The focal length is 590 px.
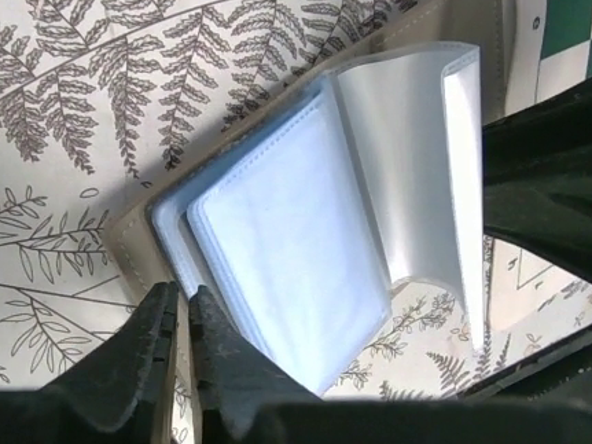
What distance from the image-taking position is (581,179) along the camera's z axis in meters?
0.183

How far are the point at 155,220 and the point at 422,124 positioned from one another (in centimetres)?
7.6

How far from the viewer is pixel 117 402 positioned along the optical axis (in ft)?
0.237

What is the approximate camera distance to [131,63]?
0.141 m

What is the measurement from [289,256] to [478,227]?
54 millimetres

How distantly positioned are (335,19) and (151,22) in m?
0.062

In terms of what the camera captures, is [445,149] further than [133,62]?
Yes

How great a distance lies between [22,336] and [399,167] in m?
0.115

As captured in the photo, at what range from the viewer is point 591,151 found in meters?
0.185

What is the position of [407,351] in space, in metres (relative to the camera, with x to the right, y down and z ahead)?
(0.046, 0.056, 0.267)

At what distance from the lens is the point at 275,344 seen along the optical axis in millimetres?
181

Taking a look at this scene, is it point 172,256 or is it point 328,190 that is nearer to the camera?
point 172,256

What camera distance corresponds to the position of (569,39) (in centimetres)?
26.7

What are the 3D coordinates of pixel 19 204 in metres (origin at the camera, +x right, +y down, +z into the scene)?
(-0.066, -0.004, 0.132)

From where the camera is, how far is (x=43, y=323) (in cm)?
14.6

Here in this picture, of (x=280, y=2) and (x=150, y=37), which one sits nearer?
(x=150, y=37)

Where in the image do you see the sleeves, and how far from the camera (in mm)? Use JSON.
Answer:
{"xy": [290, 231], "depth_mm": 174}

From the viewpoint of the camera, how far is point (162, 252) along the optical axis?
159 mm
